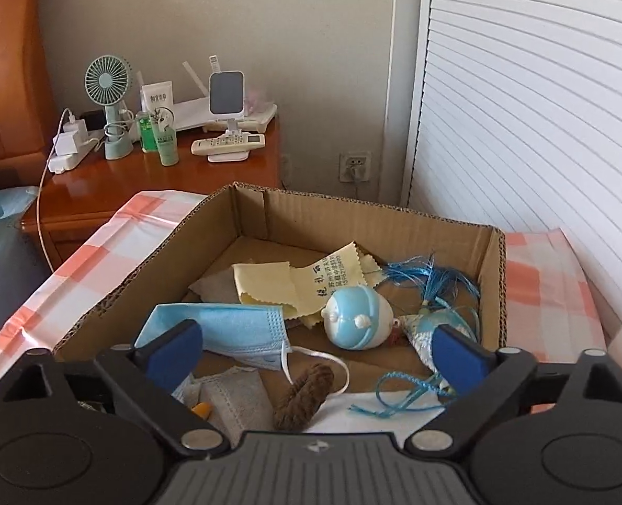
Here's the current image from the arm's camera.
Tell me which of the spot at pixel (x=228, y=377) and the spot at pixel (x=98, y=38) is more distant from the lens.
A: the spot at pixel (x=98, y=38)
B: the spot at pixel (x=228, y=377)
A: the spot at pixel (x=98, y=38)
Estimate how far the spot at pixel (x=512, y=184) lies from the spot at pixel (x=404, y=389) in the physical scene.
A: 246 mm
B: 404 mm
B: 404 mm
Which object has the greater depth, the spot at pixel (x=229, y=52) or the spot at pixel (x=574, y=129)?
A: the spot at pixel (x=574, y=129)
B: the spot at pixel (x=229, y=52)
B: the spot at pixel (x=229, y=52)
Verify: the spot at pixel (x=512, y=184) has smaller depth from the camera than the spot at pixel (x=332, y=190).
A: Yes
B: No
A: Yes
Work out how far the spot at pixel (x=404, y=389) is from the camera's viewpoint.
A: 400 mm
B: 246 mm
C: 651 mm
B: 246 mm
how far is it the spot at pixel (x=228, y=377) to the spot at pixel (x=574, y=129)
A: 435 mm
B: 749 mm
A: 435 mm
